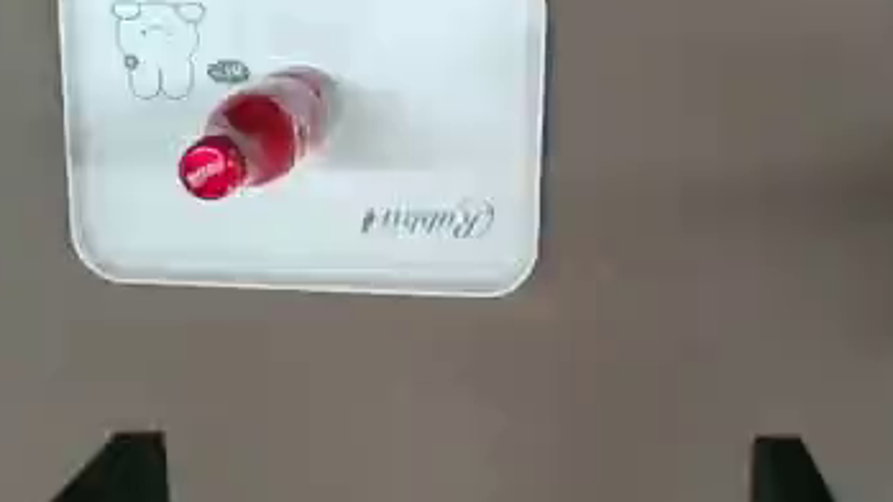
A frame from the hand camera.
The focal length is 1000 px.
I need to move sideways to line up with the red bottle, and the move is 12.6 centimeters to the left.
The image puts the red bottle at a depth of 51.5 centimeters.
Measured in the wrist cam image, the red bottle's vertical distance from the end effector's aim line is 0.9 centimeters up.
